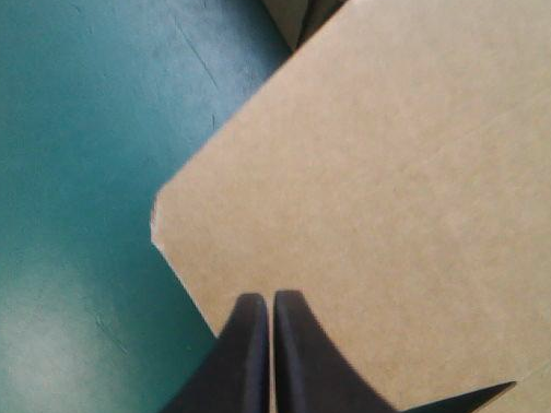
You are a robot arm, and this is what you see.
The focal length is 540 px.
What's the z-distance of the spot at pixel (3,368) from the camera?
Roughly 25.9 centimeters.

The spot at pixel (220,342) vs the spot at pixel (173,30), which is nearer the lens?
The spot at pixel (220,342).

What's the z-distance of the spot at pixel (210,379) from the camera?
Roughly 8.3 centimeters.

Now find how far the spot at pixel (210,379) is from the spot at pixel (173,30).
Roughly 22.3 centimeters.

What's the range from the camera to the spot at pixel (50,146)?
Roughly 26.3 centimeters.

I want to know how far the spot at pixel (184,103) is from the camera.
Roughly 26.8 centimeters.

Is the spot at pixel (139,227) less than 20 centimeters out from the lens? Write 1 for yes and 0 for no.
0

